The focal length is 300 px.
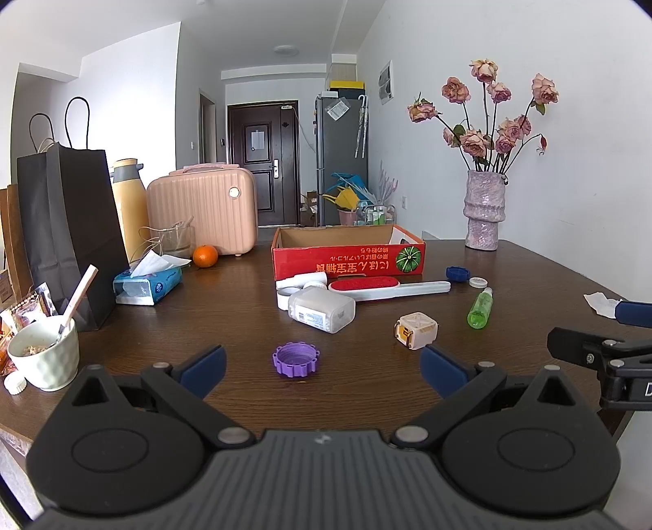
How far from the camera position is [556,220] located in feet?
2.37

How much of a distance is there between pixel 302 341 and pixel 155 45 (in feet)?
11.17

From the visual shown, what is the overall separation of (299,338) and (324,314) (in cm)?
4.9

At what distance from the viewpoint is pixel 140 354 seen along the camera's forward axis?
365mm

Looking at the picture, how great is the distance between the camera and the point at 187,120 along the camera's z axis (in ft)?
9.20

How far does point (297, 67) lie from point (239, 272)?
4580 mm

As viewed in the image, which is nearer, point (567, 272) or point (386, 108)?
point (567, 272)

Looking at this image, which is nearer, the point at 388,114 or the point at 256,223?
the point at 256,223

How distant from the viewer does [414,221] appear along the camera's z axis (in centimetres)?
200.8

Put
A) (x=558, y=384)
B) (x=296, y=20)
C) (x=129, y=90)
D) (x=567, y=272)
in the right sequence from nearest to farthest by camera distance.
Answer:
1. (x=558, y=384)
2. (x=567, y=272)
3. (x=129, y=90)
4. (x=296, y=20)

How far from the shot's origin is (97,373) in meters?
0.07

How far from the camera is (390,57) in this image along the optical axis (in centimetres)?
203.4

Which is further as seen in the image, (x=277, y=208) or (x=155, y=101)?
(x=277, y=208)

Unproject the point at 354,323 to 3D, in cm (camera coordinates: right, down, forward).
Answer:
(4.6, 7.8, 45.5)

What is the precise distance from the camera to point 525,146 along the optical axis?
2.667 feet

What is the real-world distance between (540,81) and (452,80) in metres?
0.24

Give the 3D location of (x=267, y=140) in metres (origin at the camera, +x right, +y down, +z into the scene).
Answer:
(-0.935, -2.149, 4.618)

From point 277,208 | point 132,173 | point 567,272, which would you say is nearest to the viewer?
point 567,272

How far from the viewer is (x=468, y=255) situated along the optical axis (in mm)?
788

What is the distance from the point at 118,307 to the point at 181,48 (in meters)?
3.13

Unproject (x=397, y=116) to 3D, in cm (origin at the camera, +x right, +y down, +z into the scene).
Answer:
(57.3, -120.4, 210.8)

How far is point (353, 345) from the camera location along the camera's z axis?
15.79 inches

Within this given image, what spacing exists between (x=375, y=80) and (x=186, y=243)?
2712 mm
